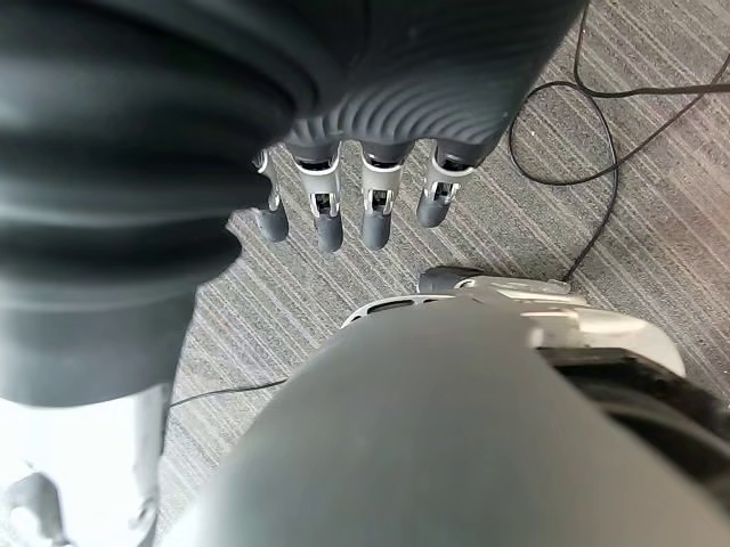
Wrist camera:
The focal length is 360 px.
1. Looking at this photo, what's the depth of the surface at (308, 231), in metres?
Its depth is about 0.663 metres.
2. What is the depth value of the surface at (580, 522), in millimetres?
Estimated at 64 millimetres.
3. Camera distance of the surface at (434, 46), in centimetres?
About 6.3 centimetres.
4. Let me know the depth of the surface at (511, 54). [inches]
Roughly 2.8 inches.
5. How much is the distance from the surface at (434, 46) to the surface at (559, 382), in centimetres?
~8.6 centimetres
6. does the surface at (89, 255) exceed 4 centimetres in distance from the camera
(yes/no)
yes
